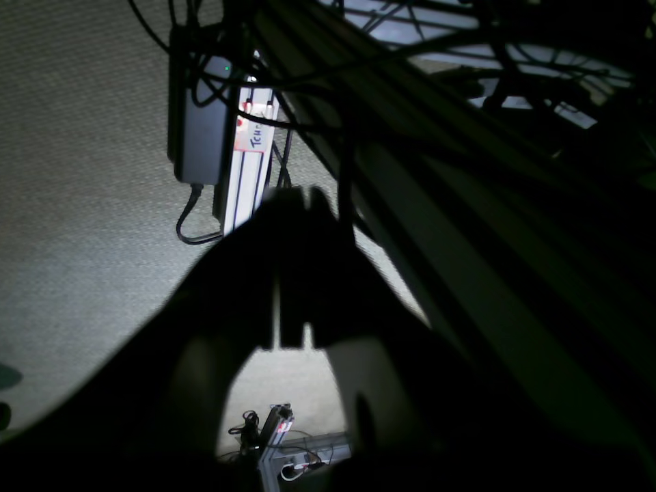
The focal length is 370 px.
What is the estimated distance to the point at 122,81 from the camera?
496 millimetres

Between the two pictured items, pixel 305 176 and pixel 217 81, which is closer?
pixel 217 81

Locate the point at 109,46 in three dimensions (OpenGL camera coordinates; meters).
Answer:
(-0.288, 0.263, -0.464)

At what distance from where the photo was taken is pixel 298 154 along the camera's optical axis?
0.643 m

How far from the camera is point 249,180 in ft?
1.929

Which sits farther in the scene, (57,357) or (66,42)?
(57,357)

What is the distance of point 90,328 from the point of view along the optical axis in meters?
0.778

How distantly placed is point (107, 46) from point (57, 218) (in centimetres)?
30.3

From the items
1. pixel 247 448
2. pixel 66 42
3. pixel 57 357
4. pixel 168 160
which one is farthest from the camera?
pixel 247 448

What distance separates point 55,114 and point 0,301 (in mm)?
424

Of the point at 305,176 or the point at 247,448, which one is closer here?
the point at 305,176

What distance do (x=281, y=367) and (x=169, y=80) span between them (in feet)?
2.755

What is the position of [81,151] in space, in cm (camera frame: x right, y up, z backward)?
(-37.8, 14.5, -53.6)

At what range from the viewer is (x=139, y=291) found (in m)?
0.754

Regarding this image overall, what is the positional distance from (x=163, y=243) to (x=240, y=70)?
14.64 inches

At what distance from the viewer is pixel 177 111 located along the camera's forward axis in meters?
0.506

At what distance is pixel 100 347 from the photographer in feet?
2.710

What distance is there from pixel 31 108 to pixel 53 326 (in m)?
0.484

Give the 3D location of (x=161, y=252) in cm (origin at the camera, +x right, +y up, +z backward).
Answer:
(-32.9, -1.3, -70.5)

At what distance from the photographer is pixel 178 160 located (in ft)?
1.769

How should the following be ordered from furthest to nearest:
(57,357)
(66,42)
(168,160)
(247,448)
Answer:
(247,448), (57,357), (168,160), (66,42)

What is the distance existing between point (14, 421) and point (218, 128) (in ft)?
3.335

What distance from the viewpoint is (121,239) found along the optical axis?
65.8cm
